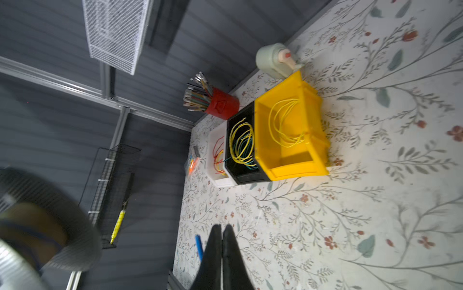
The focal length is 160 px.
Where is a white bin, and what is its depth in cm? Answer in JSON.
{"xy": [220, 181], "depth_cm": 52.1}
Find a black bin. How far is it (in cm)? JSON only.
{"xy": [250, 177], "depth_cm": 41.0}
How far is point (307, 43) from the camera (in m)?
0.41
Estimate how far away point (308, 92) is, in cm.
30.2
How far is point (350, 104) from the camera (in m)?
0.29
